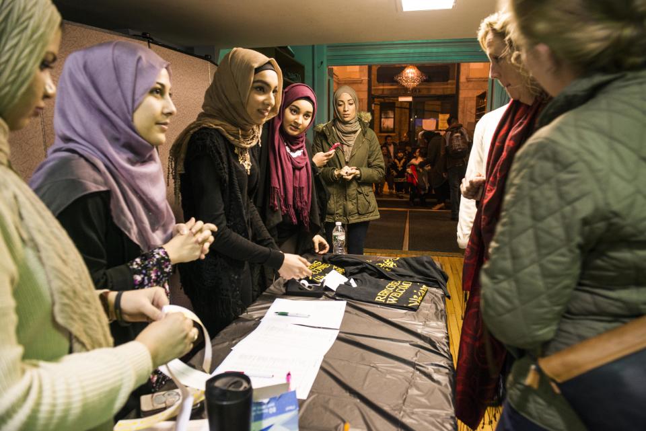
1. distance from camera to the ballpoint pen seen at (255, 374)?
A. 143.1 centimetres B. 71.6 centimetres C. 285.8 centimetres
A
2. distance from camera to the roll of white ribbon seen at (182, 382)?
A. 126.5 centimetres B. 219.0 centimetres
A
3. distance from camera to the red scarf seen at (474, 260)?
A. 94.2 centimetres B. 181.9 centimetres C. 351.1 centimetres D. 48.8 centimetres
B
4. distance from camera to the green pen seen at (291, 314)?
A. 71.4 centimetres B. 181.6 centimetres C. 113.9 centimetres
B
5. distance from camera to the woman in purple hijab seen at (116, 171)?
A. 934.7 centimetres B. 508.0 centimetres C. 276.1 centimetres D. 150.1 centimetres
D
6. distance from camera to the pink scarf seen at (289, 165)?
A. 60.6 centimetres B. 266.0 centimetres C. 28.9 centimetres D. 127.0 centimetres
B
